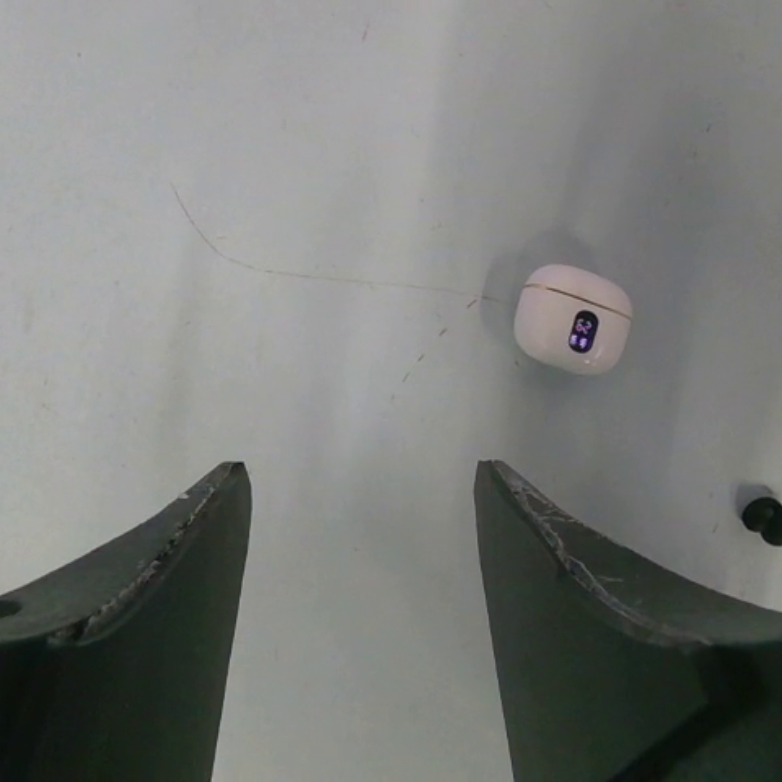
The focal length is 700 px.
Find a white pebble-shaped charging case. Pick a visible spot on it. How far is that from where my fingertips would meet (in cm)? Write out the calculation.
Where the fingertips would meet: at (360, 481), depth ≈ 14.9 cm
White pebble-shaped charging case: at (572, 325), depth ≈ 30.8 cm
Forward = object depth − fingertip depth = 30.8 − 14.9 = 15.9 cm
Right of the fingertips ≈ 9.1 cm
Down from the fingertips ≈ -4.8 cm
Distance = √(forward² + right² + down²) = √(15.9² + 9.1² + (-4.8)²) = 18.9 cm
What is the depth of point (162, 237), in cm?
28.5
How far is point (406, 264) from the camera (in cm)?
31.3
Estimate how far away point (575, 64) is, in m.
0.332
